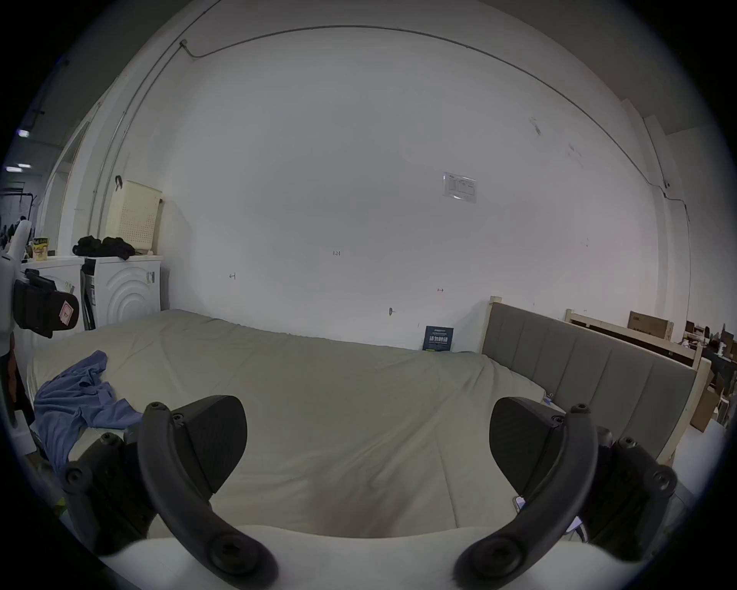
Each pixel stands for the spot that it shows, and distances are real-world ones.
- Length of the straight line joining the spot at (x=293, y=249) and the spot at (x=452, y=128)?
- 1290 mm.
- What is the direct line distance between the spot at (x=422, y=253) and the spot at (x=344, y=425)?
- 967 mm.
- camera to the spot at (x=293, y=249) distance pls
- 1166 mm.
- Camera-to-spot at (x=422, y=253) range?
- 1186 mm.
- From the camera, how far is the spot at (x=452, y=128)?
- 1093 mm.
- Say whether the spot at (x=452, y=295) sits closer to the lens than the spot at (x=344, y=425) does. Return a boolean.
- False
